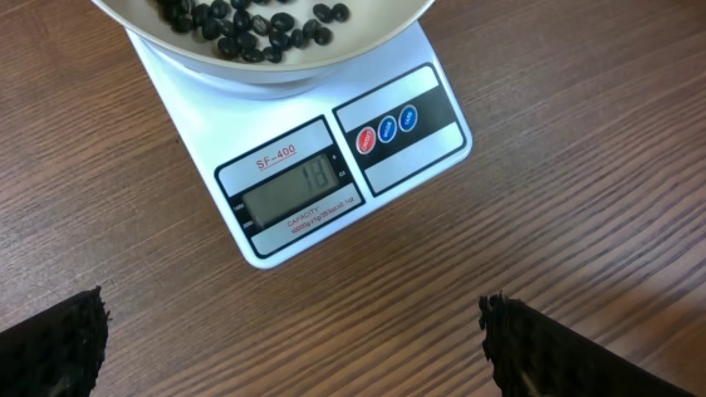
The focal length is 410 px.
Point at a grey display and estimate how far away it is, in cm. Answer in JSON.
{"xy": [308, 181], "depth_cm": 22.6}
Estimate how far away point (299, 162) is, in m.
0.22
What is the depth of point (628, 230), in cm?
27.5
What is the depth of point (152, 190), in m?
0.23
